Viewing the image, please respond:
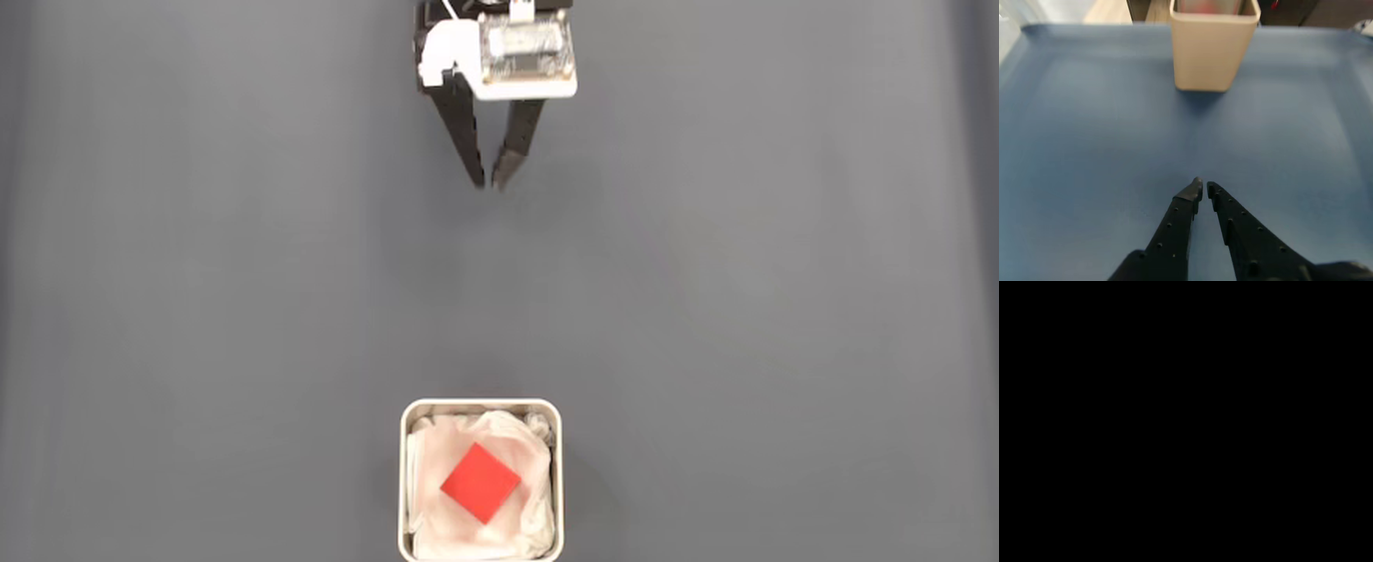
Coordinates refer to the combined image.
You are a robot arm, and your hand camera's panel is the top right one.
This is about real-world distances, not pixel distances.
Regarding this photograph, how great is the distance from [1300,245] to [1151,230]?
16.3 centimetres

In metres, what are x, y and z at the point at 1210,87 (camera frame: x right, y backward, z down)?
(0.046, -0.234, -0.086)

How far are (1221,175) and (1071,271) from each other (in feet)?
0.64

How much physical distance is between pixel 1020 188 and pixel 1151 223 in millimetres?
178

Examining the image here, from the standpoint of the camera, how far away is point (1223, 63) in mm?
195

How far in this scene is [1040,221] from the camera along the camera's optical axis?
0.17 m

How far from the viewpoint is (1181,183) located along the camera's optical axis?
0.594 feet

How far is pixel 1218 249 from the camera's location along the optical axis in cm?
14.6

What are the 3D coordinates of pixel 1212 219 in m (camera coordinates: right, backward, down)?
(0.034, -0.157, 0.086)

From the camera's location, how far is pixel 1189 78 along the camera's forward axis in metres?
0.22

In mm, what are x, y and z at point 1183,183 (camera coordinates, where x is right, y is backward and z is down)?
(2, -181, 54)

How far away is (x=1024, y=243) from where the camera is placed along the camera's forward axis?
15.9 centimetres

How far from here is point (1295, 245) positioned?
0.503 ft

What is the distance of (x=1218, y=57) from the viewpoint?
0.19 meters

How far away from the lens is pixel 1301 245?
0.15 metres
